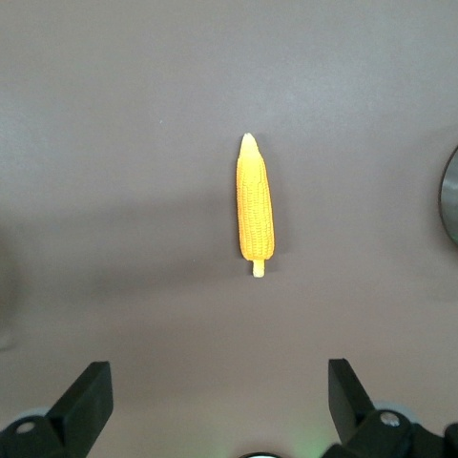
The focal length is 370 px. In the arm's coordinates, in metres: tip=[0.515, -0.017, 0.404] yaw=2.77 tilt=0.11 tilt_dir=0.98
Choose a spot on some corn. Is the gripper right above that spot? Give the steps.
Corn: at (255, 214)
Going straight down, the gripper lands at: (241, 214)
Gap right in the picture ≈ 0.020 m
Gap up in the picture ≈ 0.002 m
Picture right, in the arm's axes = (cos(yaw), sin(yaw)) = (cos(2.77), sin(2.77)) = (-0.932, 0.363)
Picture up, in the arm's axes = (-sin(yaw), cos(yaw)) = (-0.363, -0.932)
Move = gap right × picture right + gap up × picture up = 0.020 × (-0.932, 0.363) + 0.002 × (-0.363, -0.932) = (-0.019, 0.005) m
Goal = tip + move = (0.515, -0.017) + (-0.019, 0.005) = (0.496, -0.012) m
Distance to move = √((-0.019)² + 0.005²) = 0.01965 m
Lined up (within 0.02 m)? 0.01965 < 0.02, so yes
